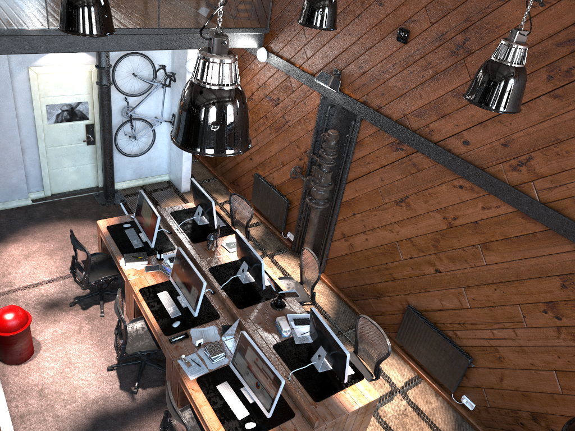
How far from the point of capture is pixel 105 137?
26.6 ft

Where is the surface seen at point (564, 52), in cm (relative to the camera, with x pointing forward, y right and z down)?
(431, 240, -141)

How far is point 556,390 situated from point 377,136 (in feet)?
11.3

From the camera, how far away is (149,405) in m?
5.54

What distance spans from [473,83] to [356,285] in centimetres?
400

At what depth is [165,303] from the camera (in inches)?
230

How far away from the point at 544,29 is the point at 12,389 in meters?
6.46

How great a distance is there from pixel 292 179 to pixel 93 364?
3940 mm

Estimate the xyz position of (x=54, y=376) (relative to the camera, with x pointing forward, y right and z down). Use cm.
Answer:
(566, -265, 183)

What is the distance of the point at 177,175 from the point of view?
9338 millimetres

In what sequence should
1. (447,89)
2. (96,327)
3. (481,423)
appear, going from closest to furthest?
(447,89) < (481,423) < (96,327)

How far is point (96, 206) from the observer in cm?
854

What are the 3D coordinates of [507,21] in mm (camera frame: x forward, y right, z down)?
(4652, 2054, -1812)

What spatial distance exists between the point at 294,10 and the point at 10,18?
11.8ft

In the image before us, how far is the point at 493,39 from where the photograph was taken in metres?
4.80

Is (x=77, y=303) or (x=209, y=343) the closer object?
(x=209, y=343)

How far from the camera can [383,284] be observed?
6791 mm

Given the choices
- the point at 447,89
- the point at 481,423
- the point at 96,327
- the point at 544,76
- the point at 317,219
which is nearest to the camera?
the point at 544,76

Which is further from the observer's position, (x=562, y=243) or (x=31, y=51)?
(x=31, y=51)

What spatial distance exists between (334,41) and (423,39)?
147 centimetres

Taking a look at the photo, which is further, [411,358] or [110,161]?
[110,161]

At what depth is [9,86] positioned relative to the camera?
7228 mm

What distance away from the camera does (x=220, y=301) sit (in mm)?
6046
